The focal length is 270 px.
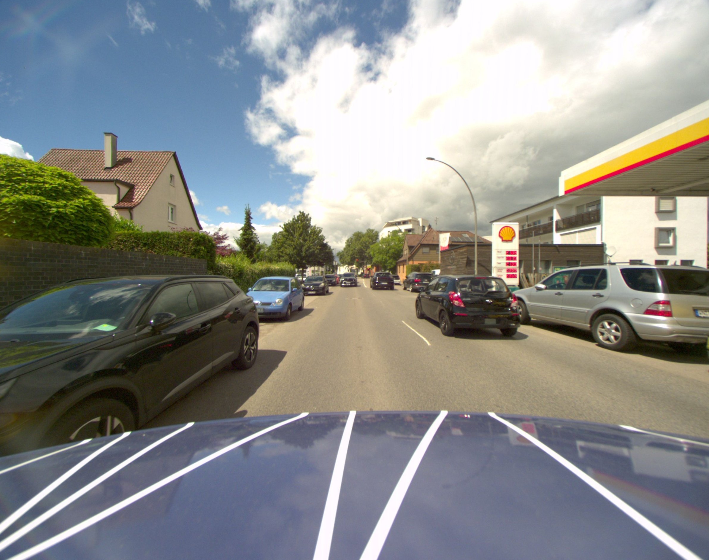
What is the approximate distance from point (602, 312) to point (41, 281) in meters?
10.7

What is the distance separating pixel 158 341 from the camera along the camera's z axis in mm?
2458

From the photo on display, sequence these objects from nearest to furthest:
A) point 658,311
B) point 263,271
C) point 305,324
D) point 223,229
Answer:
point 658,311
point 305,324
point 223,229
point 263,271

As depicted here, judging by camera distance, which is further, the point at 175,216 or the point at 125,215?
the point at 175,216

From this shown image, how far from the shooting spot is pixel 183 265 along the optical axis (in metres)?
8.73

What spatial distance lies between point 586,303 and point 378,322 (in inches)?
215

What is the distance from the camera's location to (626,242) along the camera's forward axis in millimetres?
21880

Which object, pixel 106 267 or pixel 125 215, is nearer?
pixel 106 267

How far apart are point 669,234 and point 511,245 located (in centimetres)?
1482

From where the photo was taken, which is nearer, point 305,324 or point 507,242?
point 305,324

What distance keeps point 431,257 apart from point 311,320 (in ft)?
123

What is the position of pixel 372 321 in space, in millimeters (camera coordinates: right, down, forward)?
(617, 1442, 9426)

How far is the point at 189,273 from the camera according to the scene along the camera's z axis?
911cm

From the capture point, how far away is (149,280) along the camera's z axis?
23.9 ft

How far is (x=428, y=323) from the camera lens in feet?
26.4

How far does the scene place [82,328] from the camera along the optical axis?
10.3 ft

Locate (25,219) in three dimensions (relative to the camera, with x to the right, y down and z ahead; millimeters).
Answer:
(-6650, -1219, 5418)

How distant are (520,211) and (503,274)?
64.2 feet

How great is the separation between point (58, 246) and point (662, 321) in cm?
1181

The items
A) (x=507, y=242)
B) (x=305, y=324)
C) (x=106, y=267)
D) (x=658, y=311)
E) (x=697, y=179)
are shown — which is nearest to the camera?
(x=658, y=311)

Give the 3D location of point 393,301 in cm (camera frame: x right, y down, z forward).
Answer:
(221, 124, 1552)

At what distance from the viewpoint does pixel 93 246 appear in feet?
21.7

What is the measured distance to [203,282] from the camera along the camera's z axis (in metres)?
9.89
